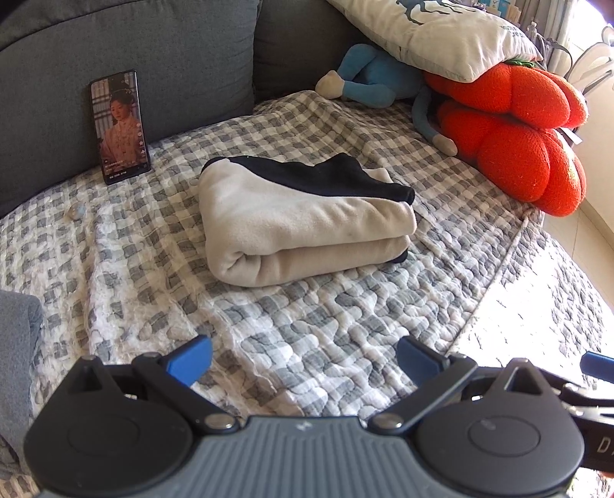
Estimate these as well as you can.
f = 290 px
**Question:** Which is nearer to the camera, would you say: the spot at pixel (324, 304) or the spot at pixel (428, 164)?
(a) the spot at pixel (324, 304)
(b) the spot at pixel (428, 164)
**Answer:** a

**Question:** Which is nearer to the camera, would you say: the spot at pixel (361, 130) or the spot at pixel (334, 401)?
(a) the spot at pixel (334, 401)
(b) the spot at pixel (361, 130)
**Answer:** a

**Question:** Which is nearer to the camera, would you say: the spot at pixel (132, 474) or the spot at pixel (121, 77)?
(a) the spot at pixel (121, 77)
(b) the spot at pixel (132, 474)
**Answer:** b

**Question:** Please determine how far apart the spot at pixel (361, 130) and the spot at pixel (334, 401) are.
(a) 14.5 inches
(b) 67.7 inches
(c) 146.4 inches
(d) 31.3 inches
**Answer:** a

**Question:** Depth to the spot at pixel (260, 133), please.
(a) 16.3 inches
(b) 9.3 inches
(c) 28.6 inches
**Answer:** a

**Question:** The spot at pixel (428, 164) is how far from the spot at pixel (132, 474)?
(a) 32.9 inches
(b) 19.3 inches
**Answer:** b

